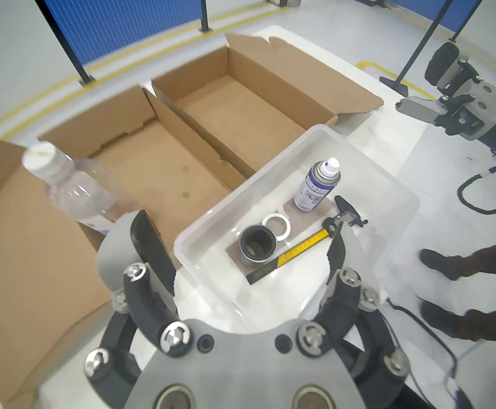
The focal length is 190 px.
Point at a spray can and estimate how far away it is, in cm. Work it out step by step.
Pixel: (316, 187)
Endpoints: (307, 174), (327, 194)
Apparent span = √((327 − 307)² + (194 − 174)²) = 28 px
Actual span ≈ 4.1 cm
Distance from the camera = focal length × actual span / apparent span = 190 × 4.1 / 28 = 27.8 cm
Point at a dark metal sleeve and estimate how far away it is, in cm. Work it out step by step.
Pixel: (257, 248)
Endpoints: (242, 255), (272, 232)
Apparent span = √((272 − 242)² + (255 − 232)²) = 38 px
Actual span ≈ 4.9 cm
Distance from the camera = focal length × actual span / apparent span = 190 × 4.9 / 38 = 24.5 cm
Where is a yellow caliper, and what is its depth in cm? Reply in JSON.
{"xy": [302, 246], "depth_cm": 30.7}
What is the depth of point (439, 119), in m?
0.200
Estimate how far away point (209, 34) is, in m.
2.014
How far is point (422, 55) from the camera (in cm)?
212.2
